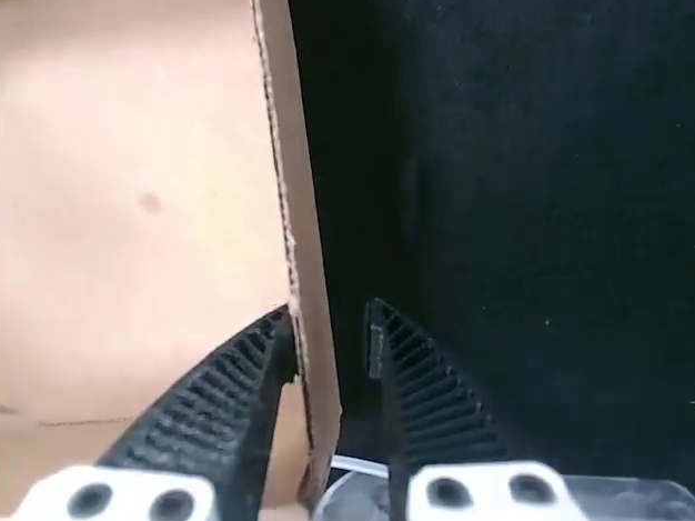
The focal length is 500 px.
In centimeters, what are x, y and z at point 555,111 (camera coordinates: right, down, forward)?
(5.9, -4.2, 14.3)

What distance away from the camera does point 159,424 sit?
9.0 cm

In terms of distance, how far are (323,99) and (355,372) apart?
0.277 feet

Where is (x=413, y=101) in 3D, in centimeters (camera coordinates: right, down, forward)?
(1.9, -4.7, 14.8)

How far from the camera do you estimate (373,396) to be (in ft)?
0.518

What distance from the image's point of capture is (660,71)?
13.9 cm

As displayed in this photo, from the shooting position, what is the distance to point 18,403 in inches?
6.83

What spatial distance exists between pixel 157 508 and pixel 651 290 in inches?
5.39

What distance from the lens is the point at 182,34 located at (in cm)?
15.2

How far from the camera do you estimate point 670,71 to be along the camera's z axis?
0.454 ft

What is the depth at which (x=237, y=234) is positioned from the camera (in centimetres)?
15.6

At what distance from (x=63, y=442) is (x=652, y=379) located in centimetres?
17.8

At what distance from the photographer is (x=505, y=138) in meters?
0.146

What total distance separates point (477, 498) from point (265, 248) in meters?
0.099
